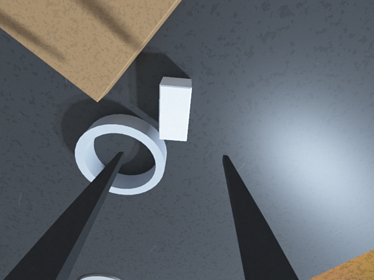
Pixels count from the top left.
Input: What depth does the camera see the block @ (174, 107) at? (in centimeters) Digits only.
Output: 17.3
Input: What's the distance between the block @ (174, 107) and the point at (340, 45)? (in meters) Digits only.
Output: 0.156
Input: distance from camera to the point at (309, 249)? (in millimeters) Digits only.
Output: 337
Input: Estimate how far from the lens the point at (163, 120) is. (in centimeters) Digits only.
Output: 18.0
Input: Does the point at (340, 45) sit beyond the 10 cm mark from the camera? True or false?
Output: true
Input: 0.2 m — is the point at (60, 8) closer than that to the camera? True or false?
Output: true
